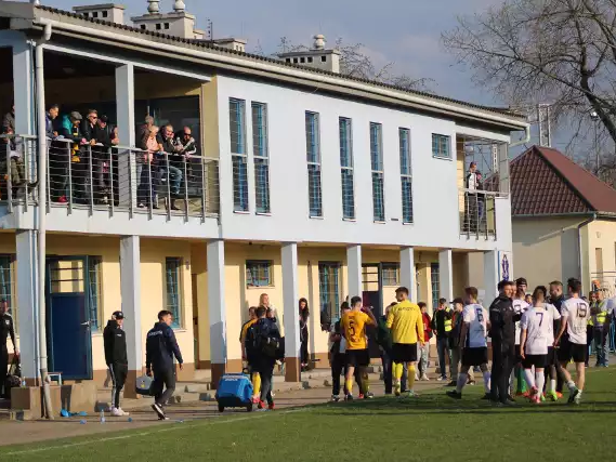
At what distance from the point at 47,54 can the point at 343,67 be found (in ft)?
153

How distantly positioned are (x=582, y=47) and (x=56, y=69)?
82.8 ft

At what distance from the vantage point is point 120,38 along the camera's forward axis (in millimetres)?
25393

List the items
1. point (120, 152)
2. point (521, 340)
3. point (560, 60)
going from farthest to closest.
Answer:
1. point (560, 60)
2. point (120, 152)
3. point (521, 340)

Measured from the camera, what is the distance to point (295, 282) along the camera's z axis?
31582 mm

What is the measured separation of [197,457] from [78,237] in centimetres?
1255

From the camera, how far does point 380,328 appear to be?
27863mm

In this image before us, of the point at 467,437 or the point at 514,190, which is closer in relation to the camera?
the point at 467,437

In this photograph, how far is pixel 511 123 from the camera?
1628 inches

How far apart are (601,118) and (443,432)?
3317 cm

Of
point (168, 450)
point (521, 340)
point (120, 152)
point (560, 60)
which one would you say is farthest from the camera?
point (560, 60)

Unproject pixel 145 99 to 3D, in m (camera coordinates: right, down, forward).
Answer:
(-3.29, -2.67, 29.85)

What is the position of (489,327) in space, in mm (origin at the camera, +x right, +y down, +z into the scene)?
(2843, 1506, 22989)

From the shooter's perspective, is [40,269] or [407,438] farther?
[40,269]

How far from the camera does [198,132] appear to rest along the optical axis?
2926 centimetres

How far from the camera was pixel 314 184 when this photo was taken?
3256cm

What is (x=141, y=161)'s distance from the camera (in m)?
27.1

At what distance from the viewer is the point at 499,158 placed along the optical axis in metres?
42.2

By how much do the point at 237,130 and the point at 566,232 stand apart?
26.7 m

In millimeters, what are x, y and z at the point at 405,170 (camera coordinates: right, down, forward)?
(2407, -1498, 36353)

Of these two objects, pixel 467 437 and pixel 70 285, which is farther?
pixel 70 285

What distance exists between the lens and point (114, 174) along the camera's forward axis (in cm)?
2668

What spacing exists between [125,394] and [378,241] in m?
10.4
